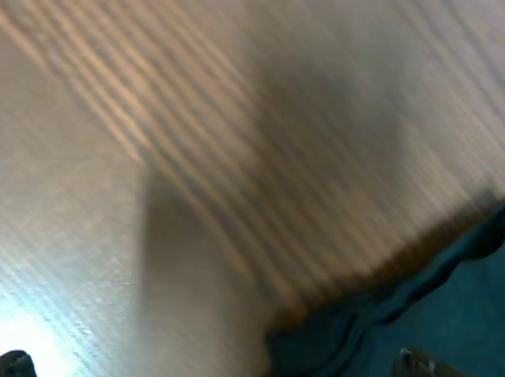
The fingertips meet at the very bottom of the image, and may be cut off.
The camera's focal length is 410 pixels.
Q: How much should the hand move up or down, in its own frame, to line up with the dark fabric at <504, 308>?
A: down by 3.1 in
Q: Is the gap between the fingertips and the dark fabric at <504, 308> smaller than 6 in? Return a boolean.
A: false
